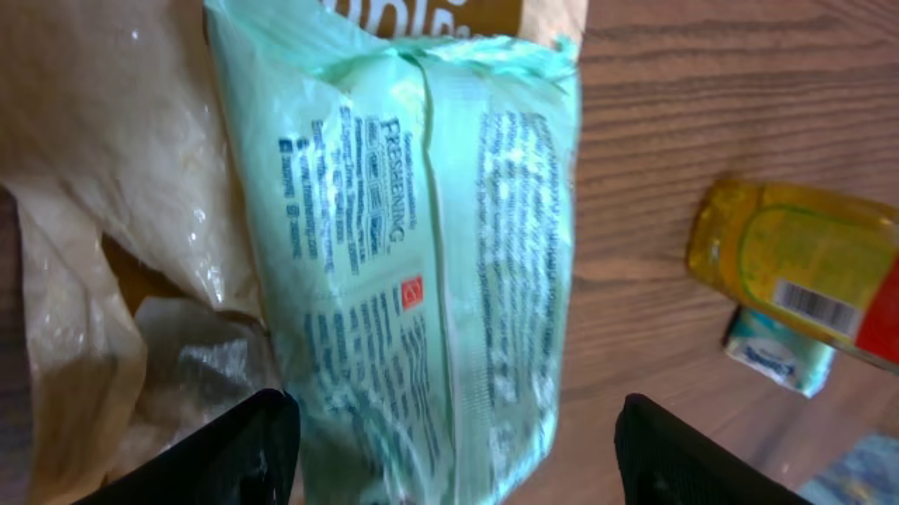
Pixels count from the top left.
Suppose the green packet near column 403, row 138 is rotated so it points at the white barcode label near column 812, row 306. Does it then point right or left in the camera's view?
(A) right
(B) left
(A)
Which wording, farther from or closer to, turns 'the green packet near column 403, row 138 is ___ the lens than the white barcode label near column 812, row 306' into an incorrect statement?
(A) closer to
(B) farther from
(B)
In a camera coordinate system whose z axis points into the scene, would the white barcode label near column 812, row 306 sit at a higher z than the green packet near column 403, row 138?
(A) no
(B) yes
(B)
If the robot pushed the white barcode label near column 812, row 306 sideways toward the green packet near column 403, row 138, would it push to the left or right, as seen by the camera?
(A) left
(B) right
(A)
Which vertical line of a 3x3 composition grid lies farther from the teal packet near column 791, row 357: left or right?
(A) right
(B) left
(B)
